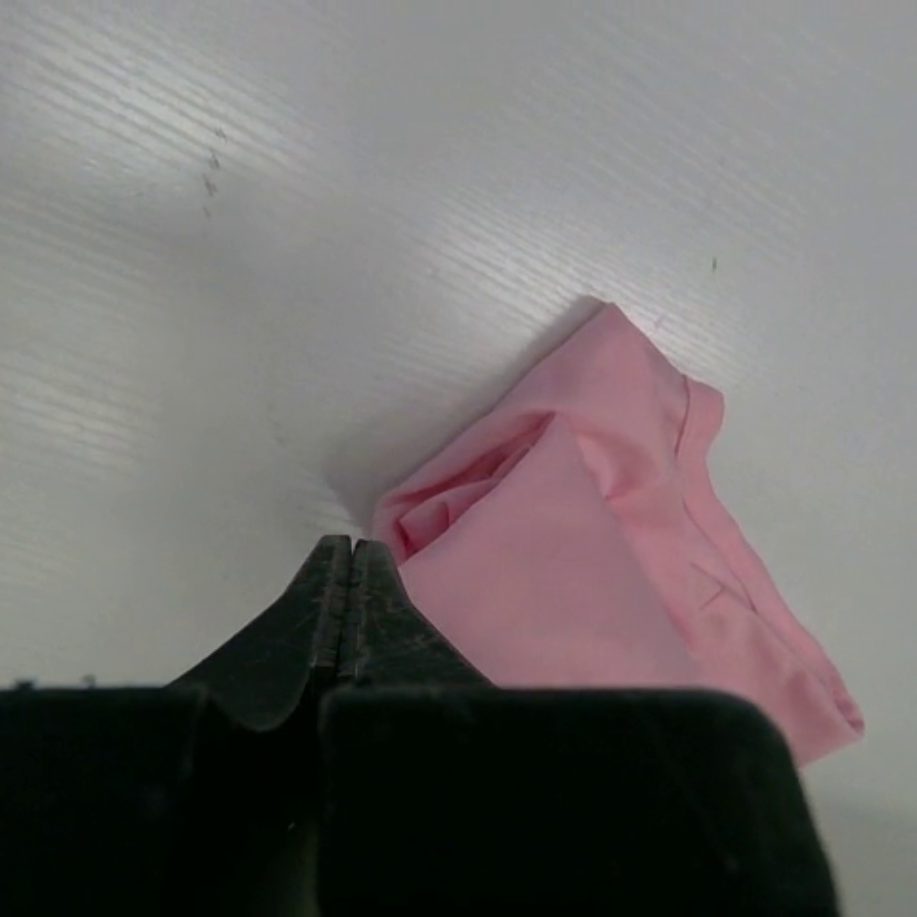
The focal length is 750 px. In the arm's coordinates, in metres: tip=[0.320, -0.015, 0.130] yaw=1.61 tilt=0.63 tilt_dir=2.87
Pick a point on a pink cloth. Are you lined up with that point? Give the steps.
Pink cloth: at (566, 543)
Where the gripper would land if lowered vertically: (294, 420)
Error right in the picture ≈ 0.095 m
Error up in the picture ≈ -0.047 m
Picture right, in the arm's axes = (cos(yaw), sin(yaw)) = (cos(1.61), sin(1.61)) = (-0.039, 0.999)
Picture up, in the arm's axes = (-sin(yaw), cos(yaw)) = (-0.999, -0.039)
Move = error right · picture right + error up · picture up = 0.095 · (-0.039, 0.999) + (-0.047) · (-0.999, -0.039) = (0.043, 0.097) m
Goal = tip + move = (0.320, -0.015) + (0.043, 0.097) = (0.363, 0.082) m
Distance to move = √(0.043² + 0.097²) = 0.106 m
Lined up (within 0.02 m)? 0.106 ≥ 0.02, so no
